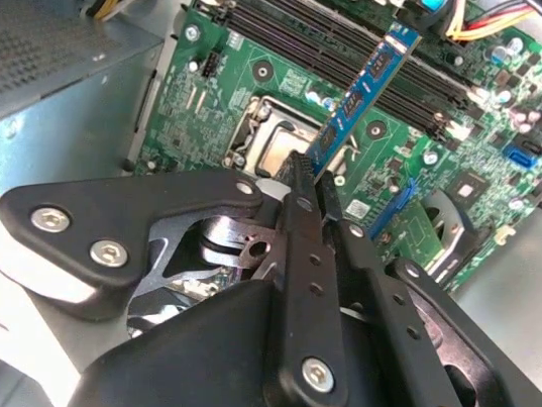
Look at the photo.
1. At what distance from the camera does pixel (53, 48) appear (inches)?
The camera is 6.3 in from pixel (53, 48).
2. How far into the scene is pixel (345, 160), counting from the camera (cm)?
Close to 25.0 cm.
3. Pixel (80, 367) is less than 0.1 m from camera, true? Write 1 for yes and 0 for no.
1
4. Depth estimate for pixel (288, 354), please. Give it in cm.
Estimated at 6.7 cm.
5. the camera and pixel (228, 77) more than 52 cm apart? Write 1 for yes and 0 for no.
0
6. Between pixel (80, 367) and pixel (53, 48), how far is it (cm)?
roughly 14.1 cm
